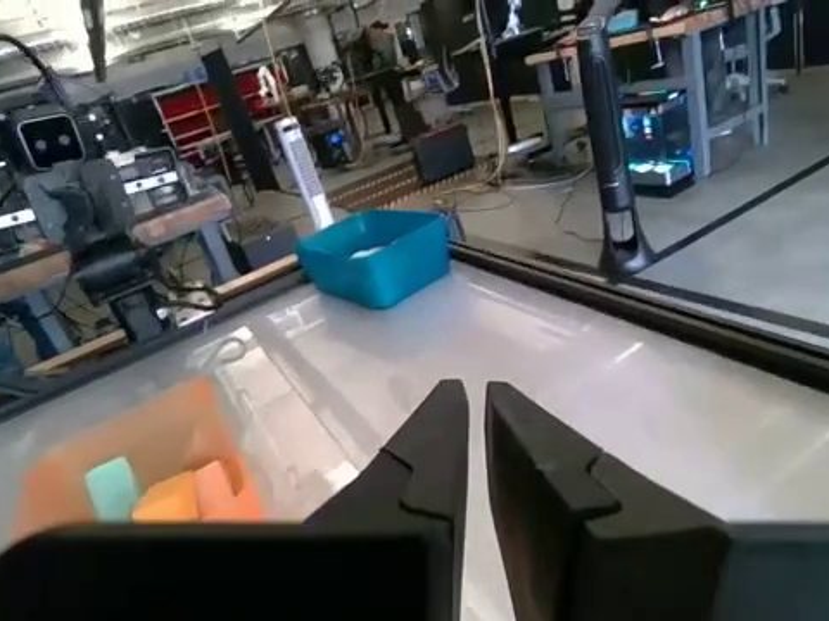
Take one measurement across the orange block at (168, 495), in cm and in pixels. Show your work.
True span ≈ 3.4 cm
Endpoints: (141, 497), (195, 495)
Apparent span = sqrt((195 - 141)^2 + (497 - 495)^2) = 54 px
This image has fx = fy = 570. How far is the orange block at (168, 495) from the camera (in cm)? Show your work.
Distance from the camera = focal length * true span / apparent span = 570 * 3.4 / 54 = 35.9 cm
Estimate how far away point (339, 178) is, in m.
4.592
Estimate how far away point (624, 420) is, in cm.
34.9
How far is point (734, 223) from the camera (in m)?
2.466
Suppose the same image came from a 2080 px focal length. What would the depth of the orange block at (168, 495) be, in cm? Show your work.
Distance from the camera = focal length * true span / apparent span = 2080 * 3.4 / 54 = 131.0 cm
